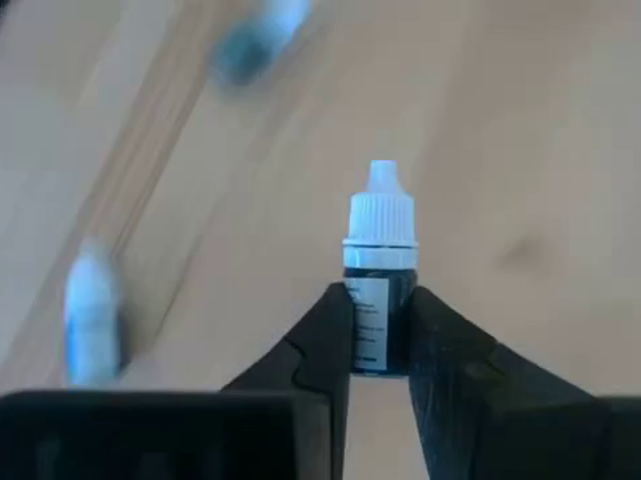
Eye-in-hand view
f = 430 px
> Report the depth value at the point at x=485, y=24. Answer in centimeters. Number only.
18.3
> What's the range from the camera to the point at x=582, y=148, in centimeters? Number only.
17.7
> what depth is the point at x=347, y=270 at
Answer in centimeters. Number only.
10.0
> Between the dark food coloring bottle @ x=379, y=272 and the point at x=345, y=151, what's closest to the camera?
dark food coloring bottle @ x=379, y=272
> Checking: how far is the point at x=212, y=127 from my camera right now, in centimeters? Number only.
18.2
> Let me know the depth of the point at x=331, y=212. Answer in centimeters. Number only.
17.7
> The point at x=333, y=87: less than 8cm from camera?
no
